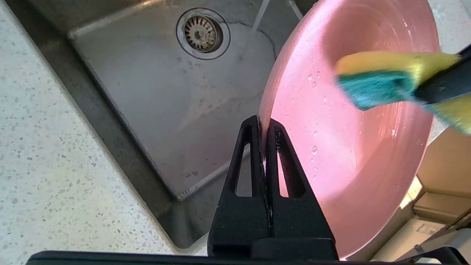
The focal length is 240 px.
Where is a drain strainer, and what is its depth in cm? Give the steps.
Position in the image: (203, 35)
Edges: (176, 33), (229, 33)
Apparent size = 229 − 176 = 53 px
True size ≈ 11.8 cm
Distance from the camera = focal length × true size / apparent size = 240 × 11.8 / 53 = 53.4 cm
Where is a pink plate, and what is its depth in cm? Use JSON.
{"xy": [360, 148], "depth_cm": 21.0}
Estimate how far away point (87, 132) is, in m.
0.248
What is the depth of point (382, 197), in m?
0.208
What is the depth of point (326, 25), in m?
0.149
